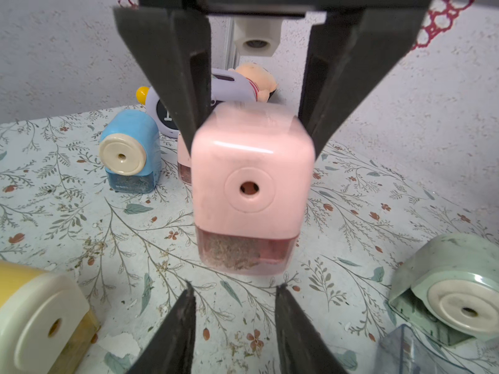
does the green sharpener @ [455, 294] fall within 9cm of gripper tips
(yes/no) No
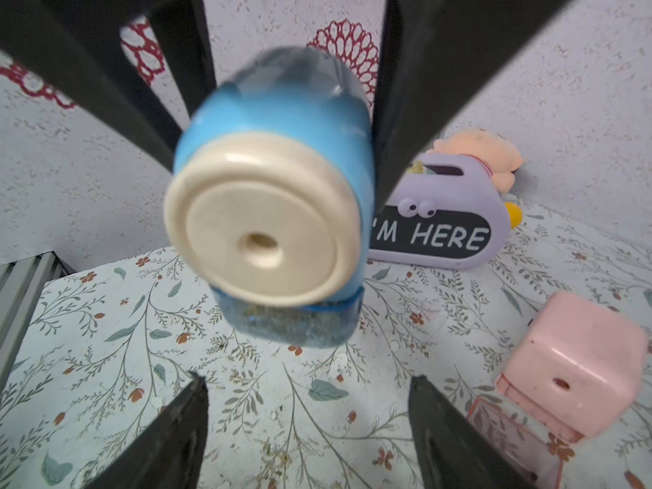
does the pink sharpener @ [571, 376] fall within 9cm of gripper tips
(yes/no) No
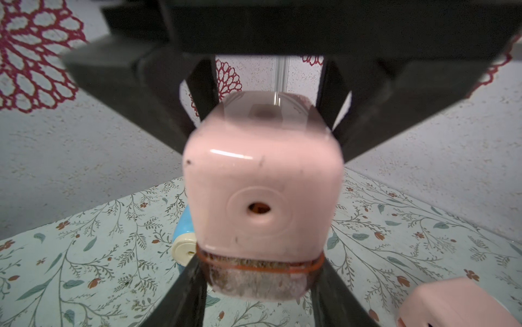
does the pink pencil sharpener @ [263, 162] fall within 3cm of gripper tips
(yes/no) No
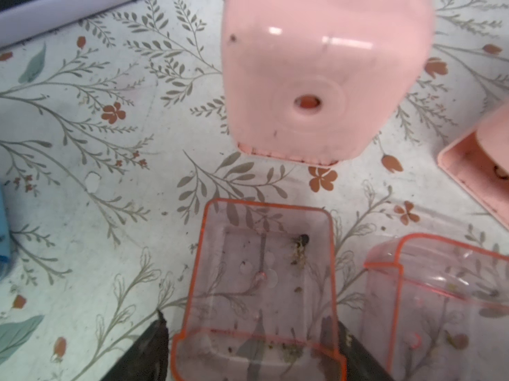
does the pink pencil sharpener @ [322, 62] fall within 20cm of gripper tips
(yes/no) Yes
